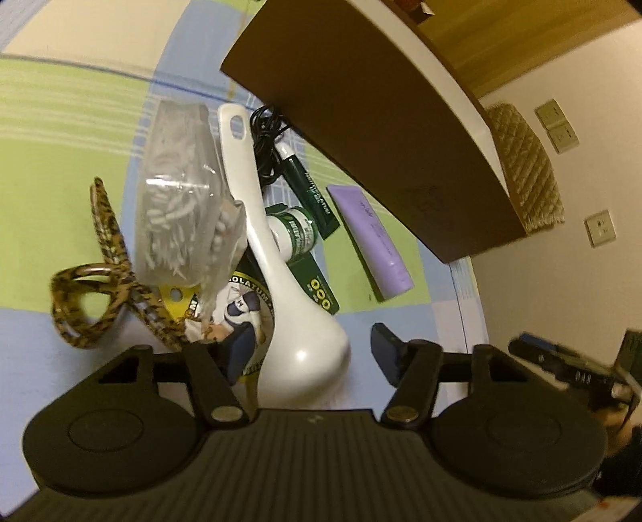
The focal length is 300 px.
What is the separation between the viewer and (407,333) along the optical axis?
11.25 inches

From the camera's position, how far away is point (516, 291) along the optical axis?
2.624 feet

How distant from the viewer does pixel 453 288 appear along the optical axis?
388 mm

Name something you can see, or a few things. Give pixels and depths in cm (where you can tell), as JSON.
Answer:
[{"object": "leopard-print hair clip", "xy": [96, 289], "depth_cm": 12.4}, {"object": "black cable", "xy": [266, 140]}, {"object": "white ladle", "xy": [281, 276], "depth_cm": 14.7}, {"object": "green jar", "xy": [297, 232], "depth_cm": 18.9}, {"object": "green tube", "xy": [308, 188], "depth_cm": 23.9}, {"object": "purple tube", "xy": [373, 241], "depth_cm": 25.6}]

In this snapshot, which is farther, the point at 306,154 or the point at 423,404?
the point at 306,154

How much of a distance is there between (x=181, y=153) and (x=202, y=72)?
15.9 centimetres

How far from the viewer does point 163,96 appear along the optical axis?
18.3 cm

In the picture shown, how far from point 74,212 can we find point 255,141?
150mm

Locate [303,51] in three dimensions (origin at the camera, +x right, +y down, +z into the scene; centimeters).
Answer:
(-1.0, -16.4, 19.8)

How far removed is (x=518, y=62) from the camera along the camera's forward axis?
661 millimetres

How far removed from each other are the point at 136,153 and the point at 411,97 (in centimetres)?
20.6

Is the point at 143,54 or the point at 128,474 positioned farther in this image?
the point at 143,54

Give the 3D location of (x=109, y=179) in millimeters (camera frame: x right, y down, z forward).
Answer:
(-124, -47, 145)

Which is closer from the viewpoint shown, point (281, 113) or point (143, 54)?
point (143, 54)

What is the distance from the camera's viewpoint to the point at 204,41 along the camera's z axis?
224 mm

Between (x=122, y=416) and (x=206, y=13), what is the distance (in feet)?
1.21

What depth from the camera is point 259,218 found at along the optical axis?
0.15m

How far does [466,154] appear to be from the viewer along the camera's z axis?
9.30 inches
